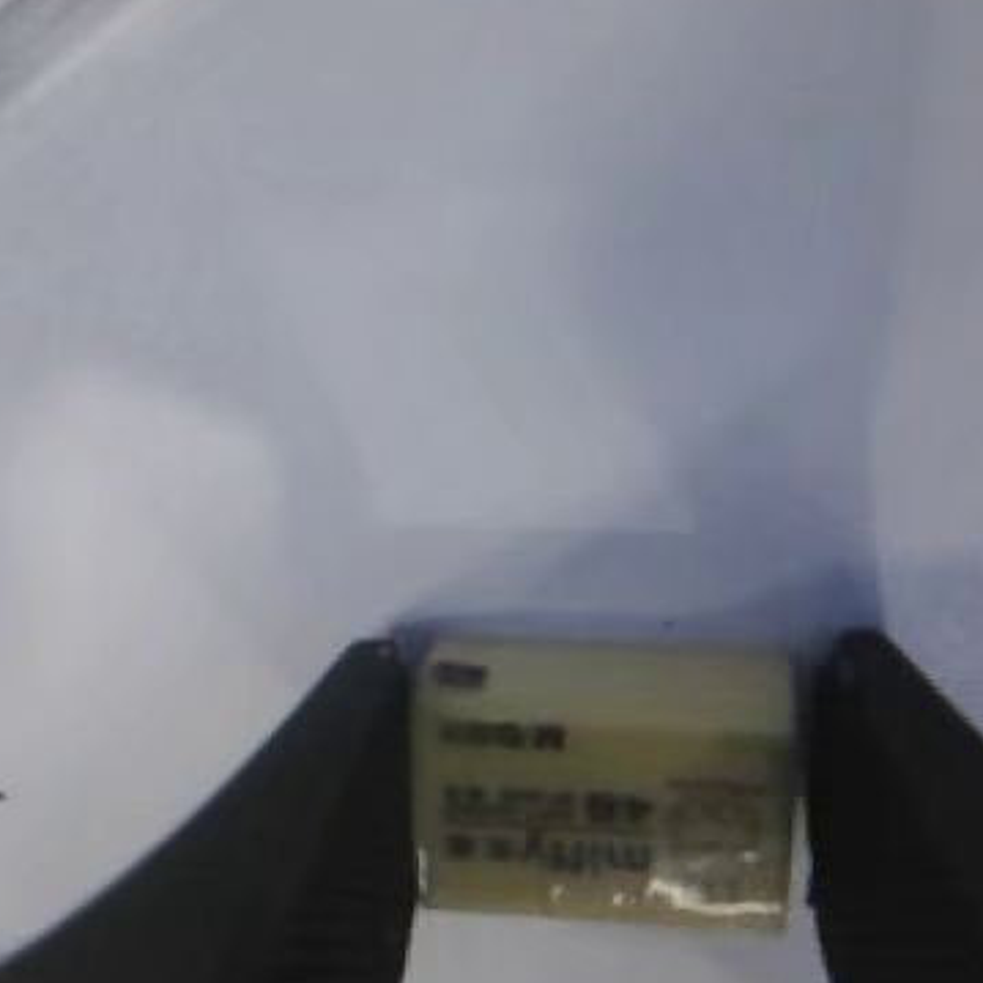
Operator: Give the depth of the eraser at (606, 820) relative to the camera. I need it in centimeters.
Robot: 11.0
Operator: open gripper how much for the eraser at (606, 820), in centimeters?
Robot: 3.1
